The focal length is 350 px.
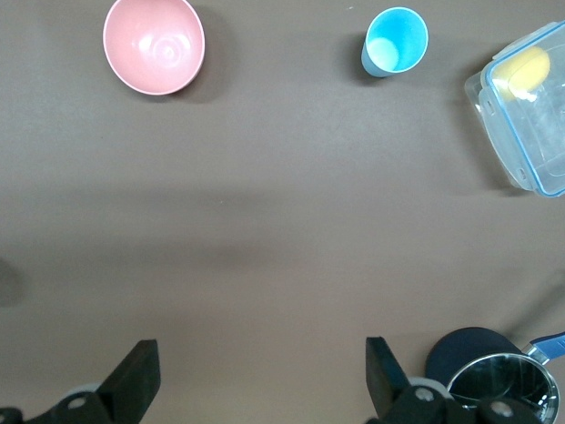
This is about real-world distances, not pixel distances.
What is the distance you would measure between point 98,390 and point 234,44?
50.2cm

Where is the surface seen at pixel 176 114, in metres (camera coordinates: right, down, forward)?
(-0.159, -0.148, 0.533)

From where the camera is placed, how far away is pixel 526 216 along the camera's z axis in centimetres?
54.8

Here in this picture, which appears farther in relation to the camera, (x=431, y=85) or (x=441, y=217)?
(x=441, y=217)

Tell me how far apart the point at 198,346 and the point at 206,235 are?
0.645 feet

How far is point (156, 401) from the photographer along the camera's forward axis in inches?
24.43

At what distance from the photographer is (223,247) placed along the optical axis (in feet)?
1.86

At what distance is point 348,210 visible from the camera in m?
0.55

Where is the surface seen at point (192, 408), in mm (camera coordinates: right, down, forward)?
(-160, 349, 622)

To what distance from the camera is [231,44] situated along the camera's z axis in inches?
20.25

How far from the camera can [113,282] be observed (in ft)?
1.91

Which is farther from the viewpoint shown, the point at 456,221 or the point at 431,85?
the point at 456,221

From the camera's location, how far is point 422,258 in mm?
564

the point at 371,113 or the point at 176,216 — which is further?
the point at 176,216

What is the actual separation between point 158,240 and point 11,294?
0.896 feet

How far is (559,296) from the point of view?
22.44 inches

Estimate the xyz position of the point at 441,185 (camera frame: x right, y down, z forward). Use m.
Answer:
(0.248, -0.042, 0.543)

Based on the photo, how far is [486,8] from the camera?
19.61 inches

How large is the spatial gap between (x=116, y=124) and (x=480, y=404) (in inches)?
22.48

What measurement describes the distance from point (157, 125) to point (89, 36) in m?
0.16

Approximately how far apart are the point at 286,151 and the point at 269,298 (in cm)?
24.1
